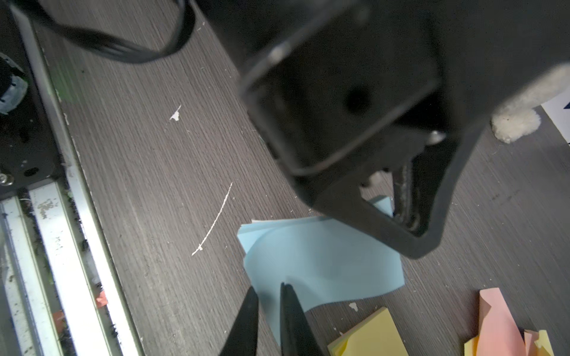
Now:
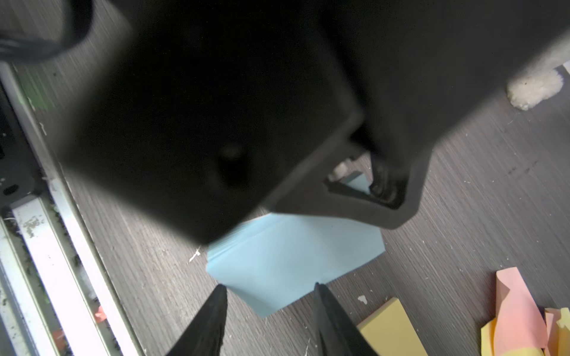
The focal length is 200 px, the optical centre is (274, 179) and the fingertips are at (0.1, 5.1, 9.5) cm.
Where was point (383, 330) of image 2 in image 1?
[371, 338]
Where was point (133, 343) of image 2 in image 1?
[130, 331]
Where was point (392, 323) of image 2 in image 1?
[380, 332]
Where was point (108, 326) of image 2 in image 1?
[107, 312]
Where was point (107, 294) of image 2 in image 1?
[110, 280]
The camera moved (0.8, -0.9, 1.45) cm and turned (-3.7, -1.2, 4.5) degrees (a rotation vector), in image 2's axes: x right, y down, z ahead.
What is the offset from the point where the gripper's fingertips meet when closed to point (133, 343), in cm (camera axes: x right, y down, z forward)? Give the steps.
Match in image 1: (130, 331)
Lens distortion: small
With the camera's turn undone = (130, 331) rotated by (3.7, 1.2, -4.5) degrees = (154, 320)
Parallax in y = 320 - 343 = -23 px
Pixels from centre = 320 - 179 = 141 px
Depth = (focal length × move down - pixels from centre × move ahead) / parallax = (200 × (-0.9) - 141 × 1.45) / (-23) = (-180 - 204.45) / (-23) = -384.45 / (-23) = 16.7 cm
Right of the camera ≈ -11.8 cm
Down from the camera ≈ 12.8 cm
From the fingertips = (right, down, depth) - fingertips = (-11.8, 12.8, 16.7) - (0.1, 5.1, 9.5) = (-11.9, 7.7, 7.2) cm
Between the fingers? no
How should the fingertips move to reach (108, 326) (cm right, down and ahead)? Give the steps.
Match in image 1: (107, 312)
Lens distortion: small
With the camera's turn undone = (107, 312) rotated by (3.7, 1.2, -4.5) degrees = (130, 304)
Parallax in x = 130 - 108 = 22 px
Pixels from centre = 130 - 274 = -144 px
Depth = (focal length × move right - pixels from centre × move ahead) / parallax = (200 × 0.8 - (-144) × 1.45) / 22 = (160 - (-208.8)) / 22 = 368.8 / 22 = 16.8 cm
Right of the camera ≈ -14.0 cm
Down from the camera ≈ 11.5 cm
From the fingertips = (right, down, depth) - fingertips = (-14.0, 11.5, 16.8) - (0.1, 5.1, 9.5) = (-14.1, 6.4, 7.3) cm
Between the fingers? no
